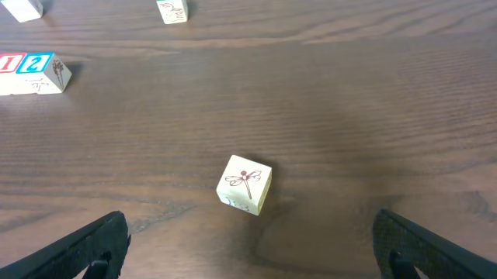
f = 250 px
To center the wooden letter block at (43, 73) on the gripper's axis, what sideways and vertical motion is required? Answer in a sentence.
Aligning the claw with the wooden letter block at (43, 73) in the gripper's own frame takes 20.1 cm left and 2.8 cm up.
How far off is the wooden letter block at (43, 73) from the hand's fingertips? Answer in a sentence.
The gap from the gripper tips to the wooden letter block at (43, 73) is around 27.0 cm.
